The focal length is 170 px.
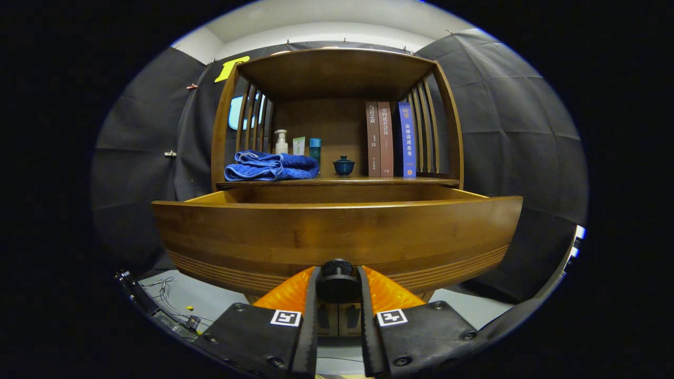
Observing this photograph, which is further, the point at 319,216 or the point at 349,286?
the point at 319,216

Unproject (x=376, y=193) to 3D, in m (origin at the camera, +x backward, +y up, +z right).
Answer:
(-0.355, 0.007, 0.074)

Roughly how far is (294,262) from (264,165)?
0.245 meters

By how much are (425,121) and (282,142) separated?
1.506 feet

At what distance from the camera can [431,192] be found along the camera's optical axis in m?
0.347

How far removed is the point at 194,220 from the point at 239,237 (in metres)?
0.066

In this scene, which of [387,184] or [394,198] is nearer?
[387,184]

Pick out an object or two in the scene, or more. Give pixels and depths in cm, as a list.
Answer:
- small lidded cup (344, 166): 52.8 cm
- blue towel (271, 166): 30.8 cm
- drawer (337, 231): 14.3 cm

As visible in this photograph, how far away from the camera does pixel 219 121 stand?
0.907 ft

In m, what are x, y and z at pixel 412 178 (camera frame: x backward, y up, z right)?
(-0.362, 0.046, 0.160)

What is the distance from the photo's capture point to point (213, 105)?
0.788 m

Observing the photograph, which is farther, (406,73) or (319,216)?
(406,73)

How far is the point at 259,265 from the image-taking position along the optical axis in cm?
14.9

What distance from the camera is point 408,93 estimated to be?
19.12 inches

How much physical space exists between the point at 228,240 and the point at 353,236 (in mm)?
125

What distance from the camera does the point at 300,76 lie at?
0.393 meters

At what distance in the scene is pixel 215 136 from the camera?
10.97 inches

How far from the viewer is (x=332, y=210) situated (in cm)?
13.9
